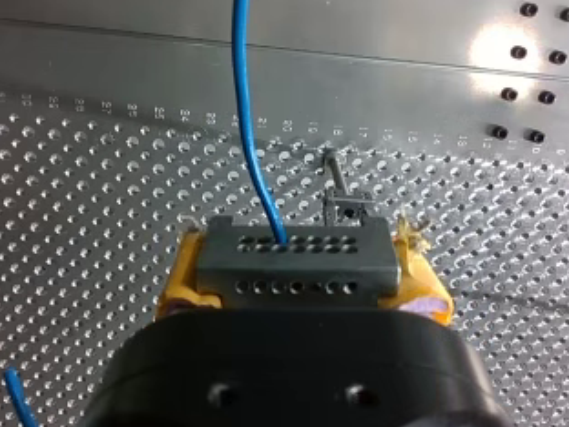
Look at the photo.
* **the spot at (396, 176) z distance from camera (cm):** 44.6
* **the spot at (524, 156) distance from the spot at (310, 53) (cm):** 19.0
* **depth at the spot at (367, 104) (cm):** 42.5
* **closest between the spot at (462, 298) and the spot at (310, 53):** spot at (310, 53)
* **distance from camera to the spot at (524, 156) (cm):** 43.9
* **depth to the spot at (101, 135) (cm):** 43.5
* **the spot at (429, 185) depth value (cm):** 44.8
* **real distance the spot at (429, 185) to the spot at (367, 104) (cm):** 8.5
